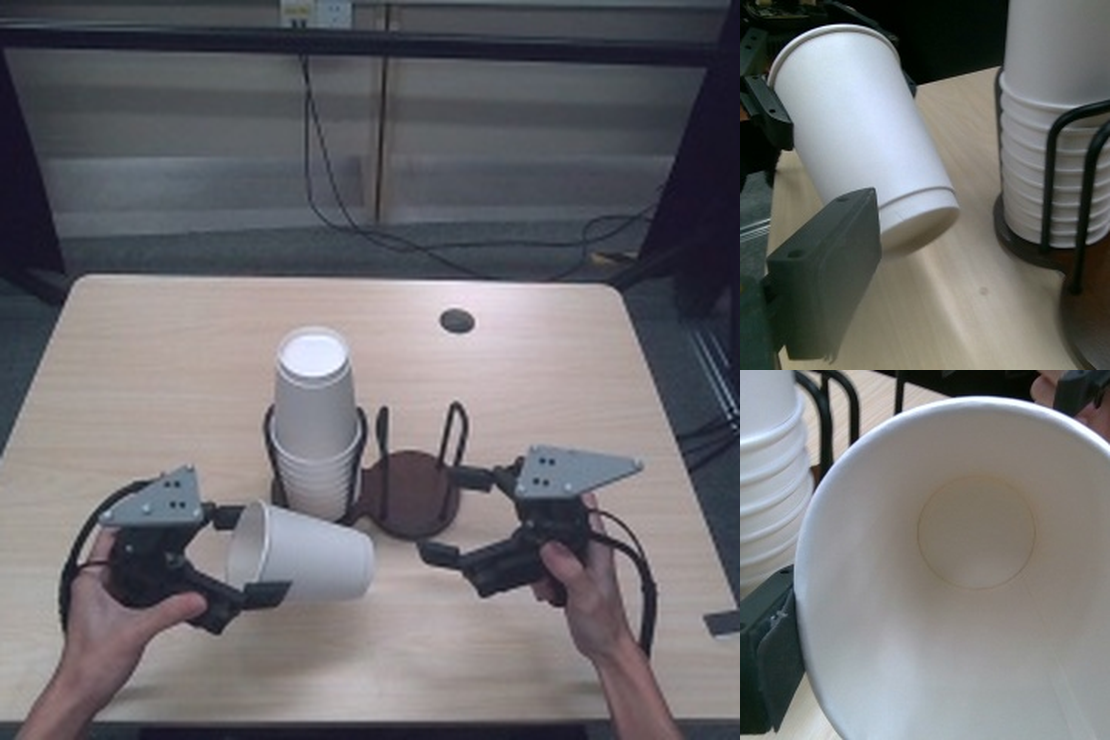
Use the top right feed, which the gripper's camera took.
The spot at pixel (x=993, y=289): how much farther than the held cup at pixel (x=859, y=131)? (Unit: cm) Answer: 7.0 cm.
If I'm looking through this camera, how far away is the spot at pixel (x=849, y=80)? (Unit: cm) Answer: 17.0 cm.
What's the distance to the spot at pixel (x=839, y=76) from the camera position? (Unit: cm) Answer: 17.1 cm.
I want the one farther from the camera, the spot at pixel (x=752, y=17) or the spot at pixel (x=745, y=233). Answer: The spot at pixel (x=745, y=233).
